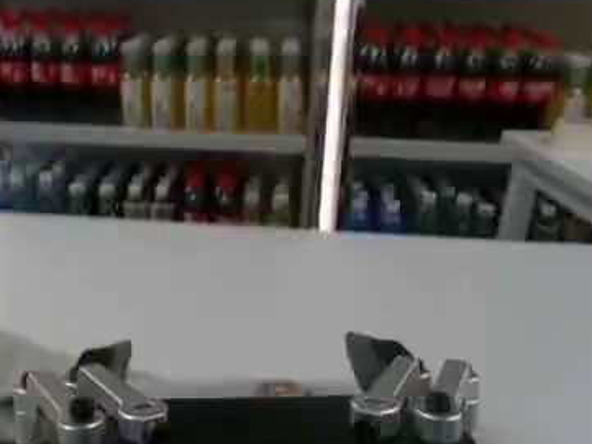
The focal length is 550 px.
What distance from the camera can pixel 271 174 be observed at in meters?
1.47

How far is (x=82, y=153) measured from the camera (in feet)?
4.77

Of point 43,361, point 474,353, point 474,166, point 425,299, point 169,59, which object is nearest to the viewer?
point 43,361

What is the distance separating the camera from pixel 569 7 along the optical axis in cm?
152.9

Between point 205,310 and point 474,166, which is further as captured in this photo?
point 474,166

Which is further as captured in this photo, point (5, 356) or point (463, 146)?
point (463, 146)

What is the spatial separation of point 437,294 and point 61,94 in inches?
42.93

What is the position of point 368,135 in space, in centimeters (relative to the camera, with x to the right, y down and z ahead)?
(15.7, -19.4, 125.6)

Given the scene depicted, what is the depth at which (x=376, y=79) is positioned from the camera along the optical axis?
1237 millimetres

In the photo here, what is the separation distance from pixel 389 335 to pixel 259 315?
8.9 centimetres

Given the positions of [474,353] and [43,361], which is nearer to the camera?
[43,361]

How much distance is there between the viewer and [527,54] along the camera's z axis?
49.20 inches

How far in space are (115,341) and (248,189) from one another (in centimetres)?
104.3

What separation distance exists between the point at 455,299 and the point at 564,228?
3.331ft

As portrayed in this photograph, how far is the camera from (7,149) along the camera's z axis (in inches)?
59.53

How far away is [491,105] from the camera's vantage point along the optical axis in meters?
1.27

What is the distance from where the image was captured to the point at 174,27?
150.0cm

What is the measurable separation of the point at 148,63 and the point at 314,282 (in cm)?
97.5

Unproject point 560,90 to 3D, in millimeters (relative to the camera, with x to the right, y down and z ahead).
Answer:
(570, -285, 1265)

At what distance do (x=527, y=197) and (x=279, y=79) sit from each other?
0.57 metres

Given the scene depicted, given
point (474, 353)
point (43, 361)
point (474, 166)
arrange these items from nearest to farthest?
point (43, 361)
point (474, 353)
point (474, 166)

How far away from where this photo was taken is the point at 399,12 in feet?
4.81

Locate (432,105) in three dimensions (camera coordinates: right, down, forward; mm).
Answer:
(302, -262, 1280)
